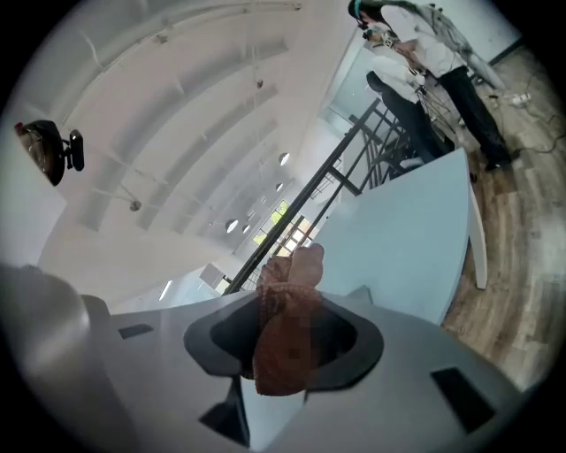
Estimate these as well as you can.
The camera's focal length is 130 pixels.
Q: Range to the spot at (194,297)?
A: Roughly 479.9 centimetres.
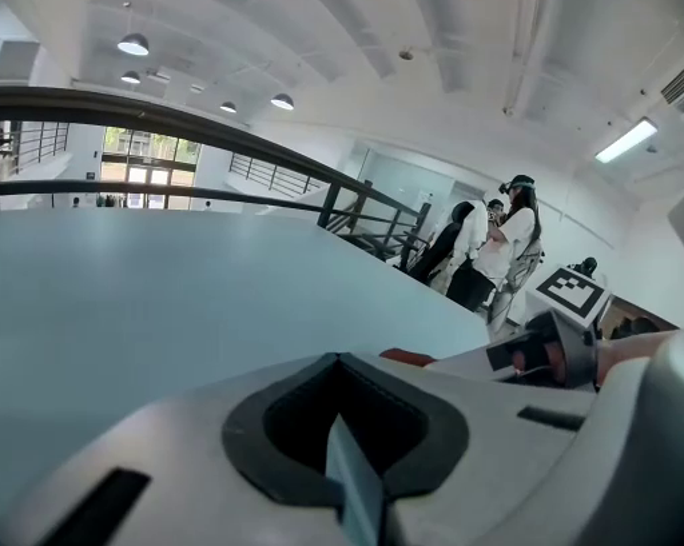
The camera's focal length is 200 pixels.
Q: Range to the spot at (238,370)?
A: Roughly 17.6 centimetres.
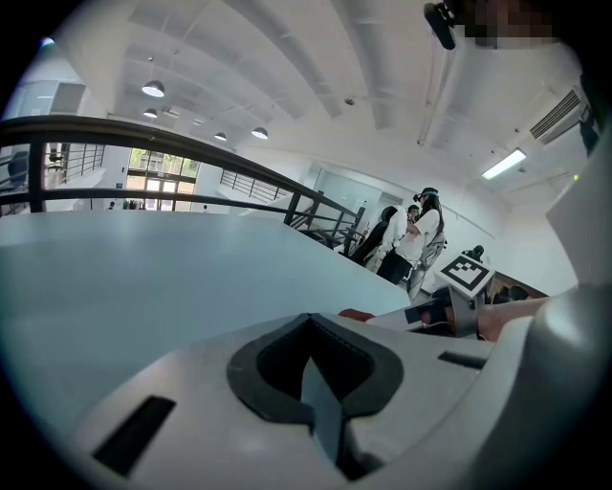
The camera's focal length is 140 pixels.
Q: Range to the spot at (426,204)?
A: Roughly 127.6 centimetres.
